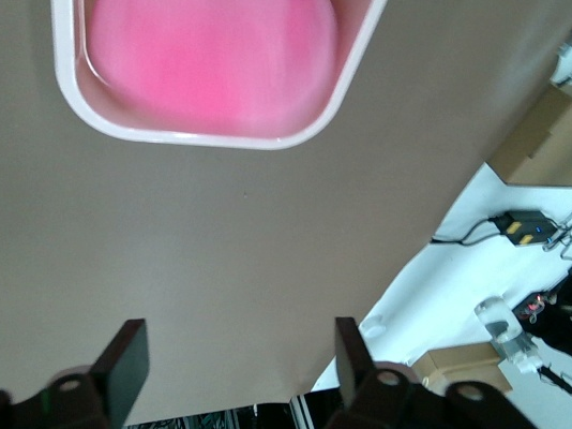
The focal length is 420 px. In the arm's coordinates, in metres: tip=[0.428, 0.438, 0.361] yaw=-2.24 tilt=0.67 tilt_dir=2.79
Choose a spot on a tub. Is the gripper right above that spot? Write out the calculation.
Tub: at (192, 137)
Spot straight below the gripper: (178, 61)
Offset right in the image: about 0.001 m
Offset up in the image: about -0.059 m
Image right, in the arm's axes = (cos(yaw), sin(yaw)) = (cos(-2.24), sin(-2.24)) = (-0.620, -0.784)
Image up, in the arm's axes = (-sin(yaw), cos(yaw)) = (0.784, -0.620)
Move = offset right * image right + offset up * image up = 0.001 * (-0.620, -0.784) + (-0.059) * (0.784, -0.620) = (-0.047, 0.036) m
New position = tip + move = (0.428, 0.438) + (-0.047, 0.036) = (0.381, 0.474) m
Distance to move = sqrt((-0.047)^2 + 0.036^2) = 0.059 m
Lined up (within 0.02 m)? 0.059 >= 0.02, so no
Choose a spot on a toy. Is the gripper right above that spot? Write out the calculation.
Toy: at (213, 30)
Spot straight below the gripper: (178, 61)
Offset right in the image: about 0.032 m
Offset up in the image: about 0.020 m
Image right, in the arm's axes = (cos(yaw), sin(yaw)) = (cos(-2.24), sin(-2.24)) = (-0.620, -0.784)
Image up, in the arm's axes = (-sin(yaw), cos(yaw)) = (0.784, -0.620)
Move = offset right * image right + offset up * image up = 0.032 * (-0.620, -0.784) + 0.020 * (0.784, -0.620) = (-0.004, -0.037) m
New position = tip + move = (0.428, 0.438) + (-0.004, -0.037) = (0.424, 0.401) m
Distance to move = sqrt((-0.004)^2 + (-0.037)^2) = 0.037 m
Lined up (within 0.02 m)? 0.037 >= 0.02, so no
